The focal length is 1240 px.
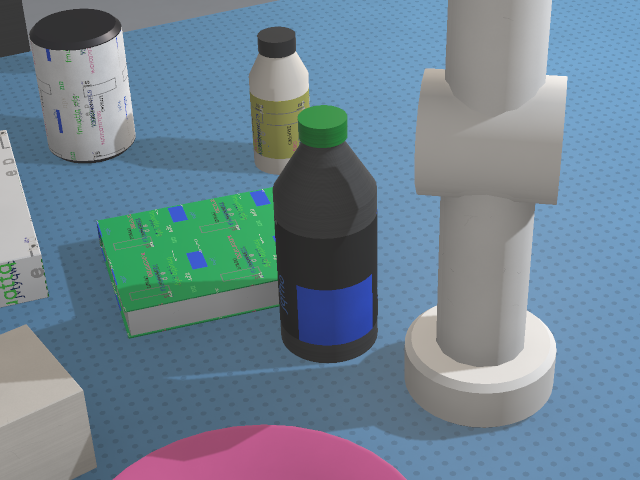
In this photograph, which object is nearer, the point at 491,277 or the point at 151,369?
the point at 491,277

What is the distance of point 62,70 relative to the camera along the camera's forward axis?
0.985 metres

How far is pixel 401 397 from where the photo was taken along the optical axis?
30.83 inches

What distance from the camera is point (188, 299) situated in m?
0.840

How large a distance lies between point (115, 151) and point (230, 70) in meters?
0.184

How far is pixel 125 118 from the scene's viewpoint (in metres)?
1.034

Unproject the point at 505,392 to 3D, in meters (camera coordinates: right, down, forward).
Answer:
(0.110, 0.091, 0.738)

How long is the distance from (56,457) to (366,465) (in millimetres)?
178

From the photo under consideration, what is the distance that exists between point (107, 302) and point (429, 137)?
313mm

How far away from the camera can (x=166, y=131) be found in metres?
1.079

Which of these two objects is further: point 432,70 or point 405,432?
point 405,432

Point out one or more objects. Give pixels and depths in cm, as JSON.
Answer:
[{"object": "can", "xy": [83, 85], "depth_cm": 99.3}]

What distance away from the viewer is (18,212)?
90.6cm

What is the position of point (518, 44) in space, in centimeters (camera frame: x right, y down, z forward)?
(10.2, -10.1, 64.1)

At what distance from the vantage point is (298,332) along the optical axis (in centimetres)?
80.7

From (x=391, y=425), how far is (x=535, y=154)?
0.667 ft

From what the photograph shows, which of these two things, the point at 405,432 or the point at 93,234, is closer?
the point at 405,432

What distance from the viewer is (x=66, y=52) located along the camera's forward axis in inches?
38.43
